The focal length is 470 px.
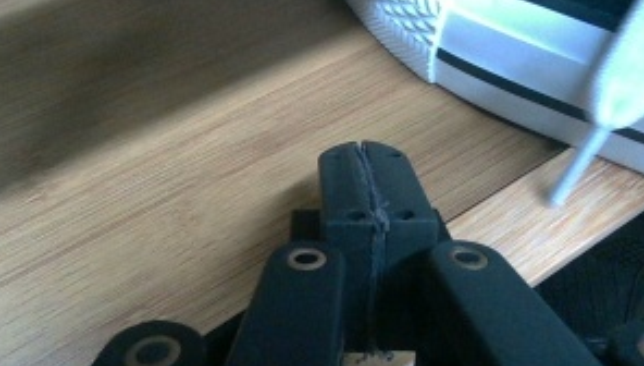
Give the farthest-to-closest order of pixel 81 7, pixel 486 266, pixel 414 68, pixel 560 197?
pixel 81 7, pixel 414 68, pixel 560 197, pixel 486 266

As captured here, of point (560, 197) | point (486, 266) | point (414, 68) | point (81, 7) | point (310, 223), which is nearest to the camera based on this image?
point (486, 266)

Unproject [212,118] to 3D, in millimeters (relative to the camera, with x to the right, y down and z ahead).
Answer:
(-32, -18, 135)

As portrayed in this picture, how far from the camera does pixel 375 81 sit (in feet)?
0.455

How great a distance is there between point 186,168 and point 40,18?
92mm

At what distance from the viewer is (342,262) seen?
0.233 feet

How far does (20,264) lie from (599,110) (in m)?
0.140

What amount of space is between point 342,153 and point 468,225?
3.6 centimetres

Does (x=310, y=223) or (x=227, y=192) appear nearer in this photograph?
(x=310, y=223)

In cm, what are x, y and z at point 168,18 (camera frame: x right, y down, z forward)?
(-5.3, -5.6, 15.9)

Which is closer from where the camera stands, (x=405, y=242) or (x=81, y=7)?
(x=405, y=242)

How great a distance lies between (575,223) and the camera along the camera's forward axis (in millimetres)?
109

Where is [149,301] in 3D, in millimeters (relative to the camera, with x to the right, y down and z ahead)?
(-39, 27, 107)

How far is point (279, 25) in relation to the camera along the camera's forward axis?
0.154 meters

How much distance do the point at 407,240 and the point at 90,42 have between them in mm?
134

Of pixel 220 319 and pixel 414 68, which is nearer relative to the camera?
pixel 220 319

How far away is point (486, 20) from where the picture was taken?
11.4 cm

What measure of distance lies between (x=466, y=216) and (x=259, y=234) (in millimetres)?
49

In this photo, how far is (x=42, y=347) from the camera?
0.103 m

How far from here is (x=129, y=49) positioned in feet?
0.502

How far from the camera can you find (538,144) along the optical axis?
0.121m

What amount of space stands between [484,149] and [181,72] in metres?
0.092

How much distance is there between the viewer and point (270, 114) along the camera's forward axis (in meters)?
0.134
